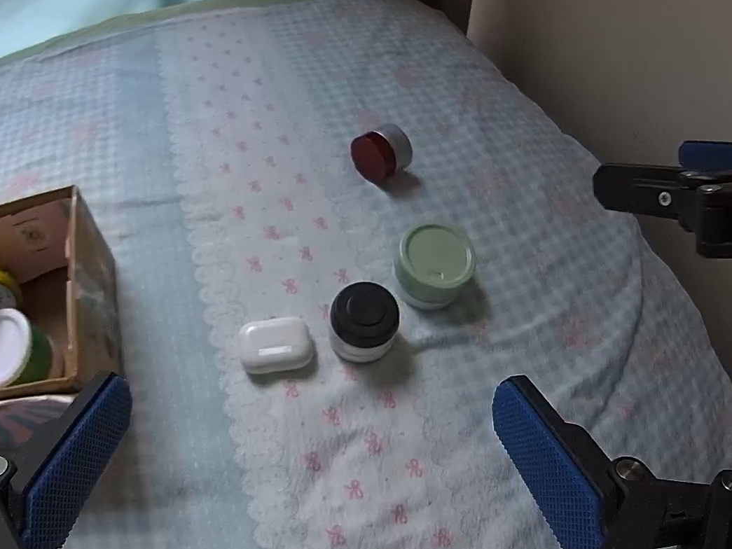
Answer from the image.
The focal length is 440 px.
For a grab at the centre of this view, which way should the robot correct to get the white lid at pixel (3, 348), left or right?
Options: left | right
left
Because of the open cardboard box at pixel (90, 274), which side of the frame is the risky lane, right or left?
Options: right | left
left
